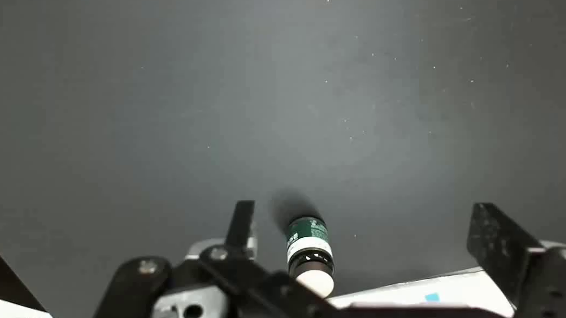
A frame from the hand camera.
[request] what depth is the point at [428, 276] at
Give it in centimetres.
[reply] Close to 68.0 centimetres.
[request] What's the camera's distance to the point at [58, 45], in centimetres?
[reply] I'd say 47.6 centimetres.
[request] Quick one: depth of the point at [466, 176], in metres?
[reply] The camera is 0.585 metres from the point at [466, 176].
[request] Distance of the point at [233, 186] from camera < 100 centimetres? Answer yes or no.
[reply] yes
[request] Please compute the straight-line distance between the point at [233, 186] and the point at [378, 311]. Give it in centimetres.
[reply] About 49.3 centimetres, straight-line.
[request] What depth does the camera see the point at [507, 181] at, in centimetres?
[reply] 59.1 centimetres.
